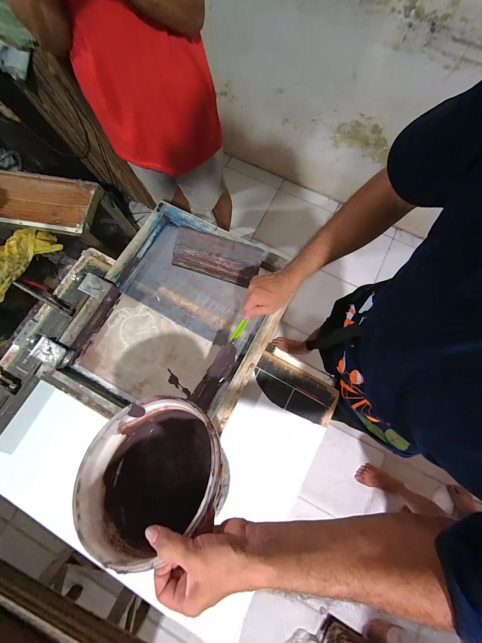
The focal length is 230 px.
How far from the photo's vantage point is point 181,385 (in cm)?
60.3

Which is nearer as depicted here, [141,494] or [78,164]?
[141,494]

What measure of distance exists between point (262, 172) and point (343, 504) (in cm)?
203.3

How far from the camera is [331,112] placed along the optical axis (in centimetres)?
112.5

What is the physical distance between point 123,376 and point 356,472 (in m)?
1.291

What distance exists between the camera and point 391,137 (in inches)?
42.57

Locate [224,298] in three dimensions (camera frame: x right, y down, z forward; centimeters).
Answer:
(-4.5, -6.3, 65.3)

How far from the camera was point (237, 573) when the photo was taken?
0.799 feet

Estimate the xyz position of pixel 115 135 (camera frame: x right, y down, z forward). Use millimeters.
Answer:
(-361, -535, 674)

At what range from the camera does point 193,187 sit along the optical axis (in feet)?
2.905

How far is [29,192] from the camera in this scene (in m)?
0.944

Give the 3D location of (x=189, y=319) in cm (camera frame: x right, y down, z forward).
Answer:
(-14.1, -0.7, 64.3)

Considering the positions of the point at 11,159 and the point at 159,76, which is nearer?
the point at 159,76

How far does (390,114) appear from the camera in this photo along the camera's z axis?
3.352 feet

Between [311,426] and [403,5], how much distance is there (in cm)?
133.4

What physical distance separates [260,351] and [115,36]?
76.3 cm

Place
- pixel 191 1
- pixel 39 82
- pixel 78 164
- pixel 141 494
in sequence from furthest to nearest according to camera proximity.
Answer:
1. pixel 78 164
2. pixel 39 82
3. pixel 191 1
4. pixel 141 494

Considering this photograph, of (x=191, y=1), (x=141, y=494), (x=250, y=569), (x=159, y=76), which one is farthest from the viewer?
(x=159, y=76)

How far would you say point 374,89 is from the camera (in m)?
0.969

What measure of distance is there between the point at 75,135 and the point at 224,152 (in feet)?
2.721

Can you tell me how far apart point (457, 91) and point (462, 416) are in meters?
1.258

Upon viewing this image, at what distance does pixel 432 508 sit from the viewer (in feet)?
3.456

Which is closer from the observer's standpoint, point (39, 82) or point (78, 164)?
point (39, 82)
